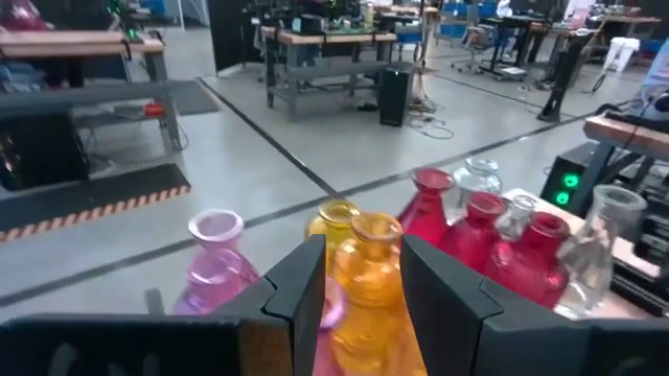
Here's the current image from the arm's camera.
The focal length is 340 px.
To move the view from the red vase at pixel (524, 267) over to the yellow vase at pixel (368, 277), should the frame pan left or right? left
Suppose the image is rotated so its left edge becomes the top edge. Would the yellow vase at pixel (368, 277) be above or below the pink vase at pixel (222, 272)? below
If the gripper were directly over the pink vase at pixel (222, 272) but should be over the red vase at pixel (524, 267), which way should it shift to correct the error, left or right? right
